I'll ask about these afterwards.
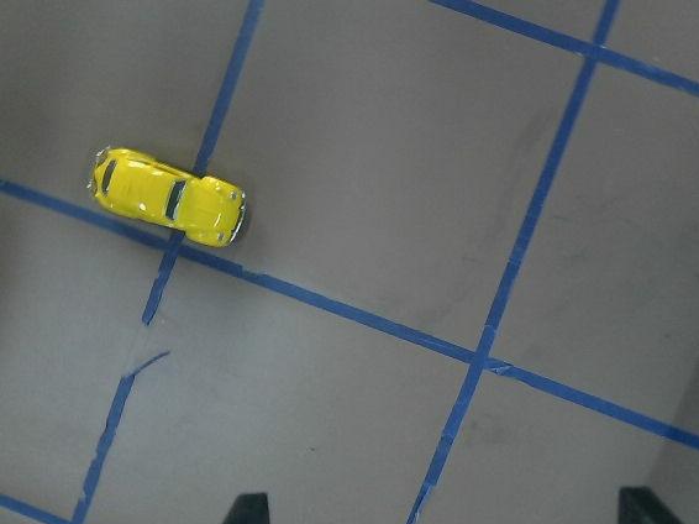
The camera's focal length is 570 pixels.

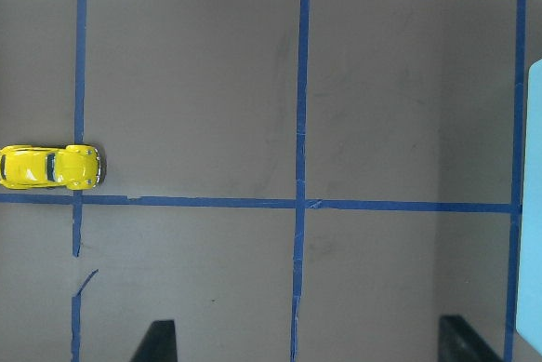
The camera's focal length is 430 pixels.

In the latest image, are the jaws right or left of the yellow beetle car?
right

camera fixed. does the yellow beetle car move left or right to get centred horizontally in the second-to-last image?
right

